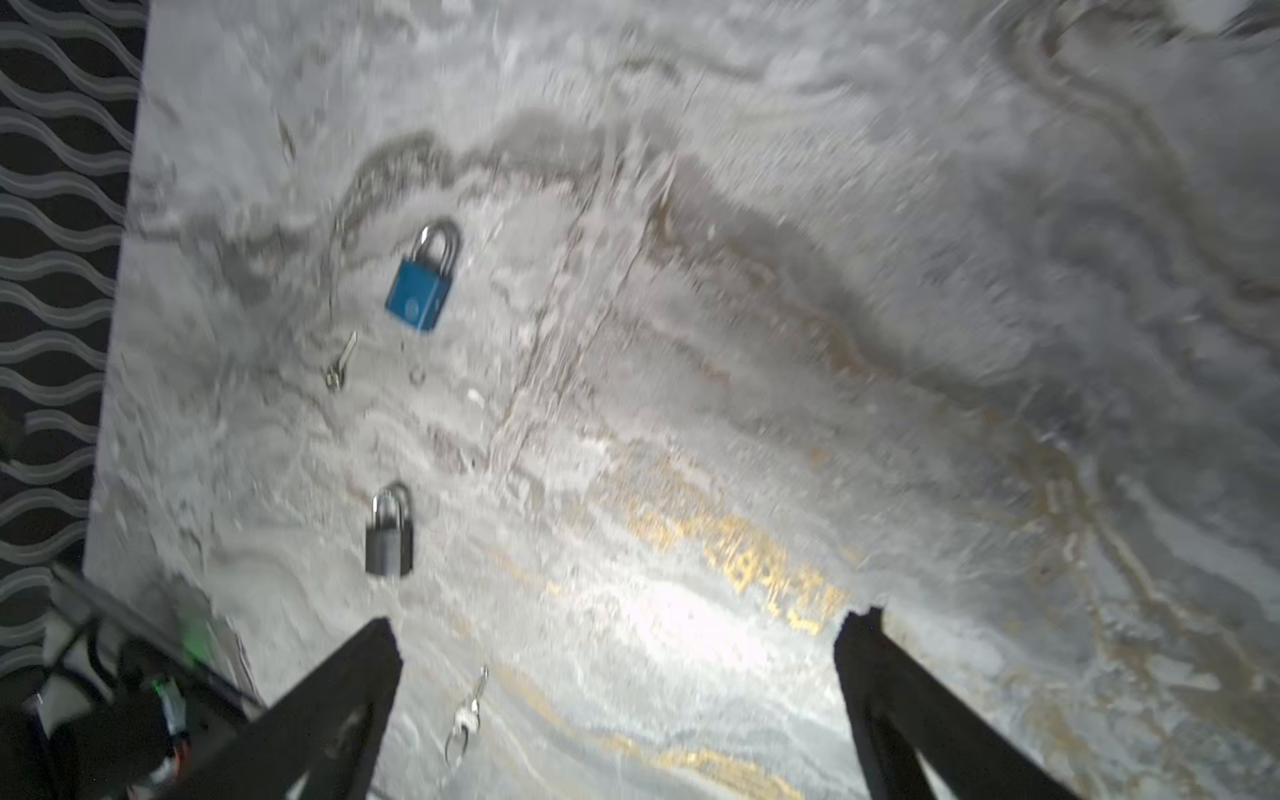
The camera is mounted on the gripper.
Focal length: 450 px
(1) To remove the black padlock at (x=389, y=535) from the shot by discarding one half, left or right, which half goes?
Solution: Left.
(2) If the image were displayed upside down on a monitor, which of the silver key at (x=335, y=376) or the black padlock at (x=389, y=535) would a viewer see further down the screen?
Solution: The silver key.
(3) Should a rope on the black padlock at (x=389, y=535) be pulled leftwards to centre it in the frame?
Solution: No.
